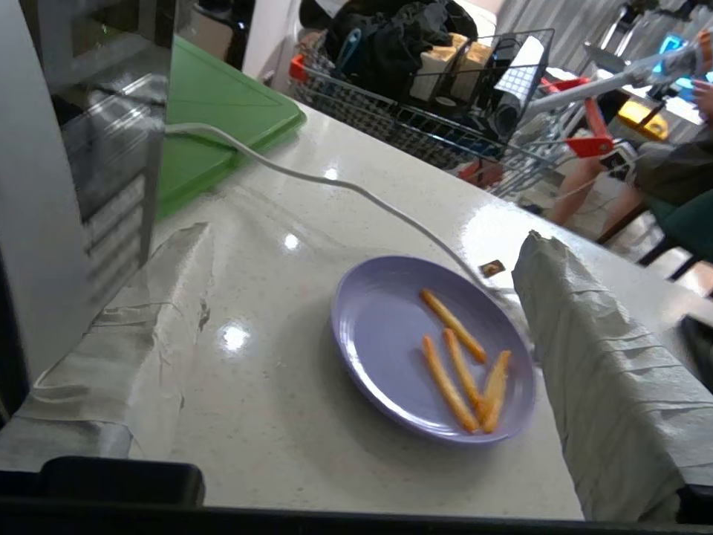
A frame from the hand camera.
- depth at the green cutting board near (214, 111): 0.553 m
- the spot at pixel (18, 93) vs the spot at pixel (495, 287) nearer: the spot at pixel (18, 93)
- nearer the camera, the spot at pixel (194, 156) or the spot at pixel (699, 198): the spot at pixel (194, 156)
